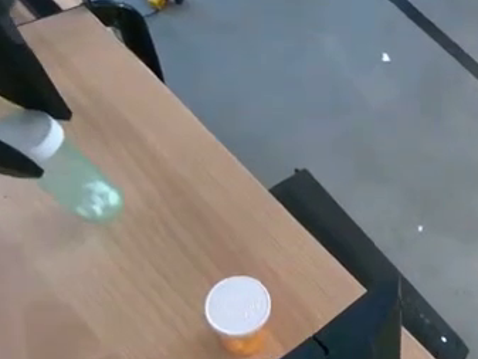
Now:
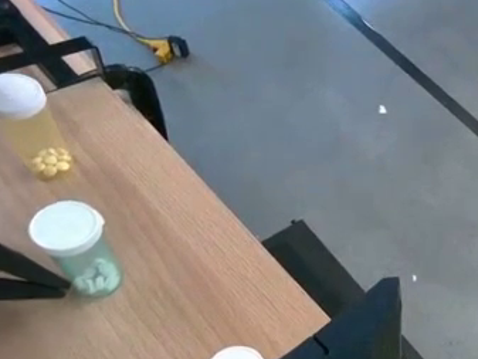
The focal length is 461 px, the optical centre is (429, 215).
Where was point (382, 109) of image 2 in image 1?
[385, 57]
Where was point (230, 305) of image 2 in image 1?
[233, 242]
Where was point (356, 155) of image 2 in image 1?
[360, 105]
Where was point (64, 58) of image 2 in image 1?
out of view
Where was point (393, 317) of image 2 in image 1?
on the gripper
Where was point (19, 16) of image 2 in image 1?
out of view
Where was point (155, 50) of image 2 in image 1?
out of view
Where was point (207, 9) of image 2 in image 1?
out of view
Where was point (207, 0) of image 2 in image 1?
out of view
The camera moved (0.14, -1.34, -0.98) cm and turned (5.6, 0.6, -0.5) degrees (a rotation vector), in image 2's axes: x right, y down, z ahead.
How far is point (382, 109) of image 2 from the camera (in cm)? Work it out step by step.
Match in image 1: (385, 57)
Lens distortion: small
With the camera's turn undone = (385, 57) rotated by (-5.6, -0.6, 0.5) degrees = (383, 105)
Shift in y = 105 - 109 = -4 px, too small to triangulate
Depth by eye ≈ 180.3 cm
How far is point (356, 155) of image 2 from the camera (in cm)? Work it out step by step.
Match in image 1: (360, 105)
Lens distortion: small
With the camera's turn undone = (360, 105) rotated by (-5.6, -0.6, 0.5) degrees = (357, 151)
Shift in y = 151 - 155 = -4 px, too small to triangulate
Depth by eye ≈ 164.2 cm
